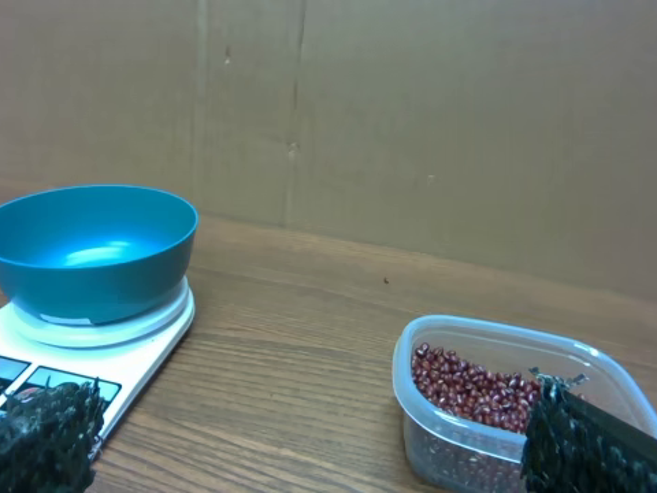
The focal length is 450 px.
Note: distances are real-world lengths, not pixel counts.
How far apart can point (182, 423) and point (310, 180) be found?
15.12 inches

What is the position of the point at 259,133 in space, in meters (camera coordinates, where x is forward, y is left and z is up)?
(0.609, 0.095, 0.155)

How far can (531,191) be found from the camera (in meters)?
0.56

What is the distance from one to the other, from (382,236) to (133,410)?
0.40 metres

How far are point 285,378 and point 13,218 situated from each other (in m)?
0.27

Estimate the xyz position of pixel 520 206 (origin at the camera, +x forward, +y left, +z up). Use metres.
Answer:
(0.572, -0.246, 0.052)

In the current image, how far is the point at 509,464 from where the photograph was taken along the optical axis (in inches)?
9.78

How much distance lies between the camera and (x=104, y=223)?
0.43 m

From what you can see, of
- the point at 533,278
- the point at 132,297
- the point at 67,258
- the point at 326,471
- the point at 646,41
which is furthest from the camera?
the point at 533,278

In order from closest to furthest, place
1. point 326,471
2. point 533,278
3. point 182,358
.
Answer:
1. point 326,471
2. point 182,358
3. point 533,278

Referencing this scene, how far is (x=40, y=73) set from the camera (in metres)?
0.64

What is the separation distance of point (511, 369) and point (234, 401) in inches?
8.34

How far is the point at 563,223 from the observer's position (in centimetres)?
56.9

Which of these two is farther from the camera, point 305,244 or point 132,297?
point 305,244

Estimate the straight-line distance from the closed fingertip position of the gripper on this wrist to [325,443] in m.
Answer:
0.24

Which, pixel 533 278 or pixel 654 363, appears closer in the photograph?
pixel 654 363

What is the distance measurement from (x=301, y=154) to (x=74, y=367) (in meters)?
0.39

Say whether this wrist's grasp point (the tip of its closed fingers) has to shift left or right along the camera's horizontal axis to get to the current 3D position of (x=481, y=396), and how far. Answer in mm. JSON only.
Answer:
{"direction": "right", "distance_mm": 113}

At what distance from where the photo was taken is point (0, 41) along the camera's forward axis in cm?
63.3

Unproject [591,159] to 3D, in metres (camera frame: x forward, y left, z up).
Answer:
(0.535, -0.315, 0.104)

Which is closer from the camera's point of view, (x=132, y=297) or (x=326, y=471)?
(x=326, y=471)

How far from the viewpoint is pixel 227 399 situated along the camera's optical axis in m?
0.34

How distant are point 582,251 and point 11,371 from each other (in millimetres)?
620

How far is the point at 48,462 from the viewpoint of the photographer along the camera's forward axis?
0.252 ft

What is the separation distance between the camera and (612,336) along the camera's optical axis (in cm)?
48.5

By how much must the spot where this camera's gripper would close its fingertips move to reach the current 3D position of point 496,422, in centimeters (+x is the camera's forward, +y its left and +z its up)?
(20.7, -11.6, -8.5)

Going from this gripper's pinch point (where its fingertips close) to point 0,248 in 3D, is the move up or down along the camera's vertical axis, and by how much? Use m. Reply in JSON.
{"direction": "up", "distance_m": 0.033}
